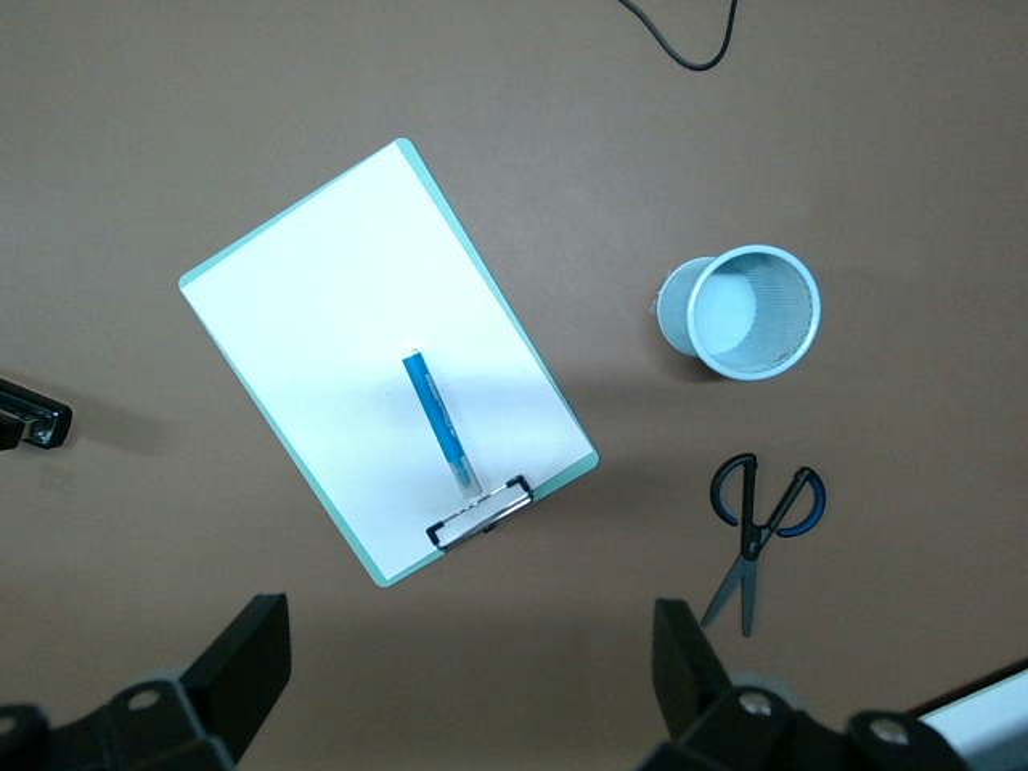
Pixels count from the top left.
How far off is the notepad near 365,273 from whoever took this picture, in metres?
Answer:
That's 0.503 m.
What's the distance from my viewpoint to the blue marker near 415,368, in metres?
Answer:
The depth is 0.498 m.
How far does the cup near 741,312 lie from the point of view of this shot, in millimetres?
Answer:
Around 503 mm.
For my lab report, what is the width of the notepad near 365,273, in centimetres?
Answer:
Around 22.0 cm, I'd say.
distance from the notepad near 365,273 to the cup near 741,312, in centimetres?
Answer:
Best guess: 30.6 cm.
